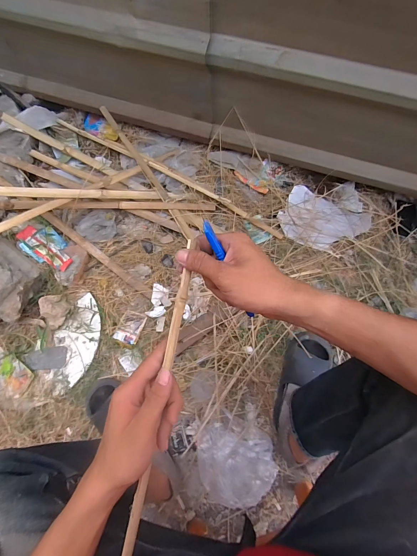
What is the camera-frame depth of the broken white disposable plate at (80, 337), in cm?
80.3
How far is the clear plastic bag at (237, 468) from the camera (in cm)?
68.8
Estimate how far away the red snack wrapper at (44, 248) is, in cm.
85.9
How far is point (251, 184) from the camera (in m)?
0.959
